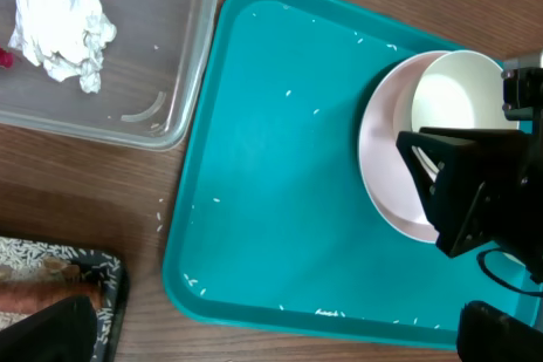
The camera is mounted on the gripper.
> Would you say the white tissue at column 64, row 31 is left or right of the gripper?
Left
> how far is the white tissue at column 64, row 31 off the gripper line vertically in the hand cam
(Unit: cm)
Up: 5.0 centimeters
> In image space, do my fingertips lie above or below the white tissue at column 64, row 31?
Below
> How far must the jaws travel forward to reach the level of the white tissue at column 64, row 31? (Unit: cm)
20.4 centimeters
